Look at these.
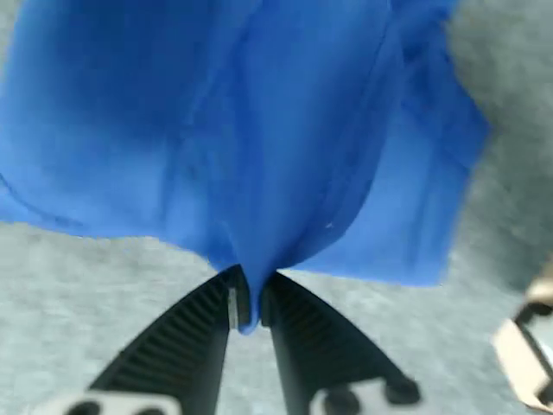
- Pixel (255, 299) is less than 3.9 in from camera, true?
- No.
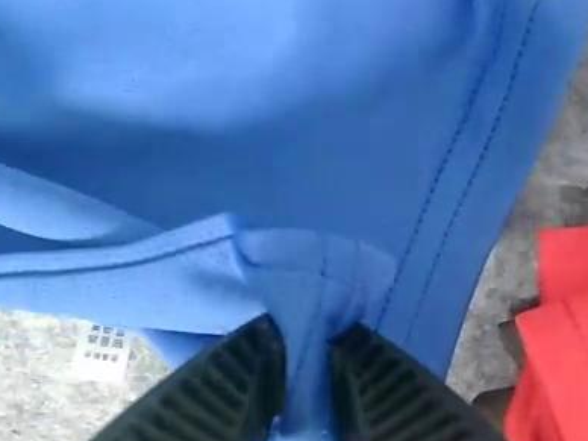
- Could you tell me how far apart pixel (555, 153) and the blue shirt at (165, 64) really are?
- The segment joining pixel (555, 153) and the blue shirt at (165, 64) has a length of 3.6 in.
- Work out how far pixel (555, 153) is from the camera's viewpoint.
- The distance between the lens and pixel (555, 153) is 6.2 in.
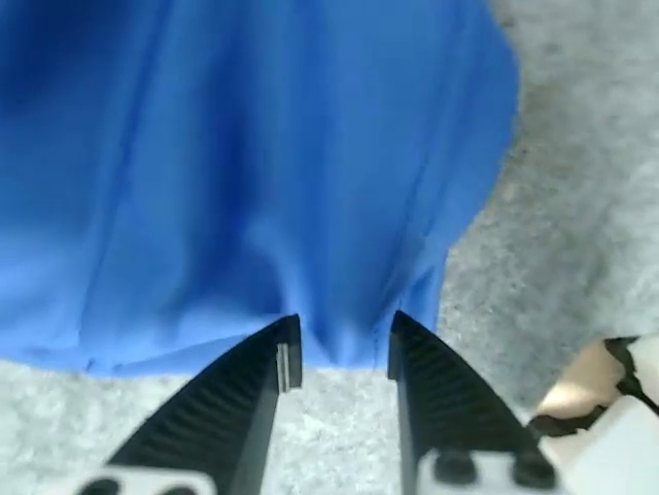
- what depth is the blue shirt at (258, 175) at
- The depth of the blue shirt at (258, 175) is 4.7 in.
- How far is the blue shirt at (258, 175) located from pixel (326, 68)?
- The real-world distance between the blue shirt at (258, 175) and pixel (326, 68) is approximately 1.2 in.
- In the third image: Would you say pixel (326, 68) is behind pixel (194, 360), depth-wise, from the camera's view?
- No.
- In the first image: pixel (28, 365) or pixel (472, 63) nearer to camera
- Between pixel (28, 365) and pixel (472, 63), the one more in the foreground is pixel (472, 63).
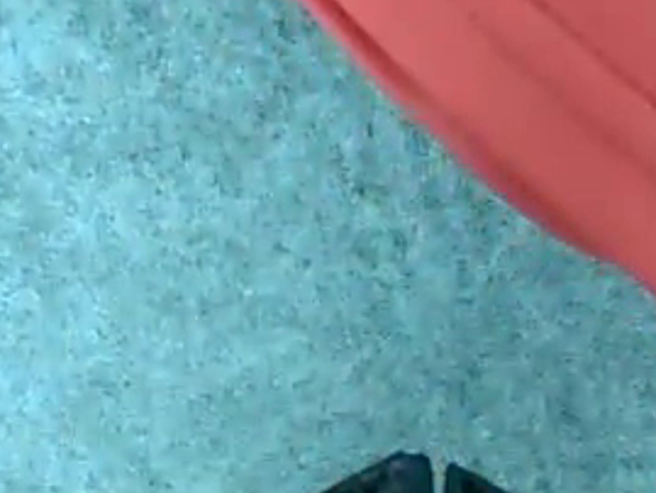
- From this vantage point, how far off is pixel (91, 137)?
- The camera is separated from pixel (91, 137) by 8.7 in.
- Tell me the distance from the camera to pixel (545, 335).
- By my estimate, pixel (545, 335) is 8.6 in from the camera.
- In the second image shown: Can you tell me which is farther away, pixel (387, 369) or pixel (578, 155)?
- Measured from the camera, the farther of pixel (387, 369) and pixel (578, 155) is pixel (578, 155).
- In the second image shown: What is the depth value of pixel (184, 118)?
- Looking through the camera, pixel (184, 118) is about 6.1 in away.
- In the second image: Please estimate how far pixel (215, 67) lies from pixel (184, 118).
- The segment joining pixel (215, 67) and pixel (184, 118) has a length of 0.6 in.
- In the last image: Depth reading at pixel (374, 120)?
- The distance from the camera to pixel (374, 120) is 8.2 in.
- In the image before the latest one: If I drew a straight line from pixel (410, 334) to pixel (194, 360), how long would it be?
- Measured in 3D, the distance from pixel (410, 334) to pixel (194, 360) is 2.5 in.
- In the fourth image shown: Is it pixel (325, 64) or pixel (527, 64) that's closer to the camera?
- Of the two, pixel (325, 64) and pixel (527, 64), the one nearest the camera is pixel (527, 64).
